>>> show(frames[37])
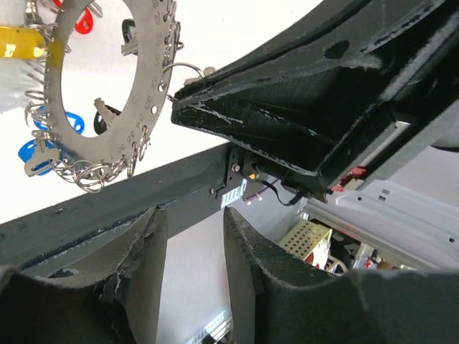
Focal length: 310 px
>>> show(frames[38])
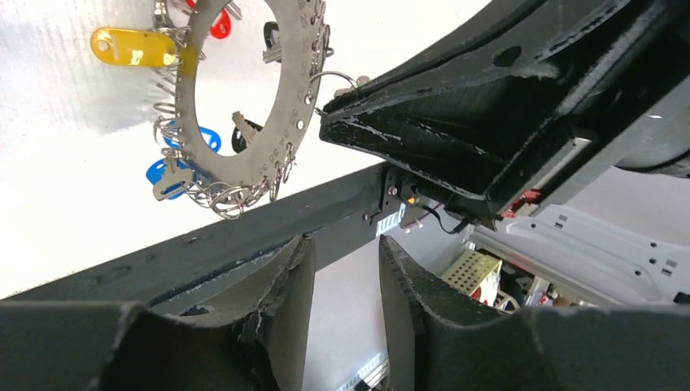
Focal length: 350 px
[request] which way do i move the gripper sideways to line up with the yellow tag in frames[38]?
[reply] left
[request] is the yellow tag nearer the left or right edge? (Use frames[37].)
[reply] left
